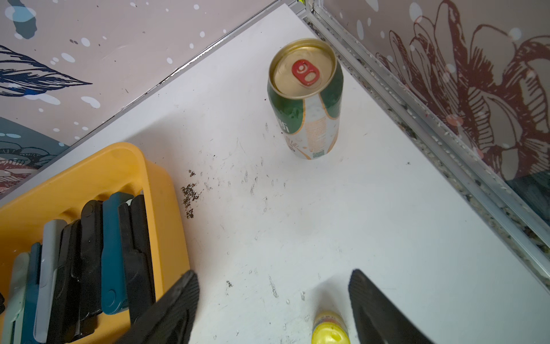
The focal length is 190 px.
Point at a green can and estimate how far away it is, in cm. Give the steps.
Pixel: (307, 98)
Opposite edges: (268, 94), (341, 101)
Apparent size = sqrt((341 - 268)^2 + (101 - 94)^2) = 73 px
Actual size ≈ 6.1 cm
Depth = focal length * actual size / apparent size = 190 * 6.1 / 73 = 15.9 cm
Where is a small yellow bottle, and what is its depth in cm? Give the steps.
Pixel: (328, 330)
Opposite edges: (313, 327), (345, 327)
Apparent size = 345 - 313 = 32 px
Actual size ≈ 2.9 cm
Depth = focal length * actual size / apparent size = 190 * 2.9 / 32 = 17.2 cm
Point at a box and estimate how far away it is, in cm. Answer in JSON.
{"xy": [89, 169], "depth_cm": 25.3}
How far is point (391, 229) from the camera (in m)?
0.207
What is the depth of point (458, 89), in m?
0.217
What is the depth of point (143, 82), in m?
0.381
